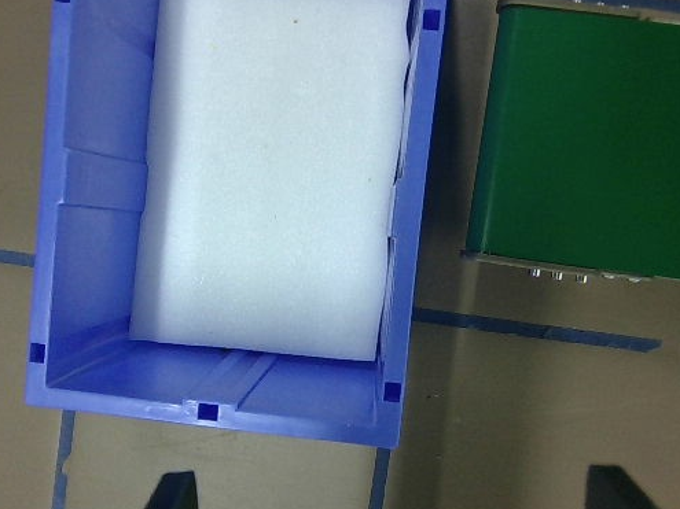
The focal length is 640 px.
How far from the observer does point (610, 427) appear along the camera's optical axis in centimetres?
45.2

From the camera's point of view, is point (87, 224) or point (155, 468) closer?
point (87, 224)

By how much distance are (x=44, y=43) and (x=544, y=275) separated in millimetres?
401

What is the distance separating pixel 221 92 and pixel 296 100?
1.99 inches

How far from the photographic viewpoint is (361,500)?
0.468 metres

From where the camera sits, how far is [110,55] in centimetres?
37.3

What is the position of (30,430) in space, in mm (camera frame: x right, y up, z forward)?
(-236, -134, 485)

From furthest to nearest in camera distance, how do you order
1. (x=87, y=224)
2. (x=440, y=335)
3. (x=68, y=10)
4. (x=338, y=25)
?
1. (x=440, y=335)
2. (x=338, y=25)
3. (x=87, y=224)
4. (x=68, y=10)

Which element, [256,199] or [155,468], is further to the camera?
[155,468]

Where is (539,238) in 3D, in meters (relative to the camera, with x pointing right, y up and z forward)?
(0.119, 0.010, 0.379)

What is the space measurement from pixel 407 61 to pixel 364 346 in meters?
0.191

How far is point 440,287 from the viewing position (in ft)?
1.495

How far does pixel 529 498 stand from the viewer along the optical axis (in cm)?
45.8

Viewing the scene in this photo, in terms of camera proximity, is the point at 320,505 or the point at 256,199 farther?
the point at 320,505

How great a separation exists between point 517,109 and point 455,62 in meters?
0.088

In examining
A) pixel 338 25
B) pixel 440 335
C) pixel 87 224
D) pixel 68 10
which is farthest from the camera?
pixel 440 335

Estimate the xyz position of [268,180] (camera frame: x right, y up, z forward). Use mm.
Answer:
(-48, 50, 428)

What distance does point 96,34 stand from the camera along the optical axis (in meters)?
0.355

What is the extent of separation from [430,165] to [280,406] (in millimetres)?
206

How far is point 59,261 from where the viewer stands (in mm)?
340

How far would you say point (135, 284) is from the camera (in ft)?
1.428

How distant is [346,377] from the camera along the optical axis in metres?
0.412

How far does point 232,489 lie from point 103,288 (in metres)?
0.186
